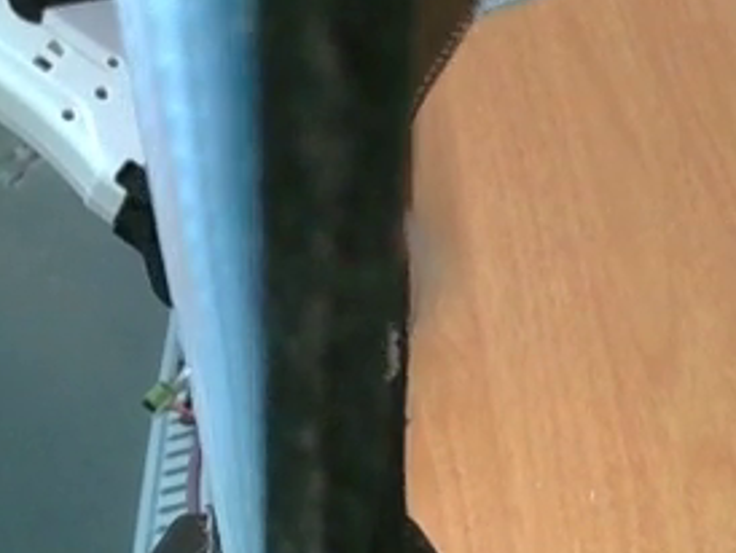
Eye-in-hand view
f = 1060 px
depth of the spot at pixel 688,285: 20 inches.
depth of the spot at pixel 323,503: 3 inches.
3D distance between the spot at pixel 522,326 and the spot at pixel 546,119: 6 inches.
the spot at pixel 522,326 observed depth: 21 inches.
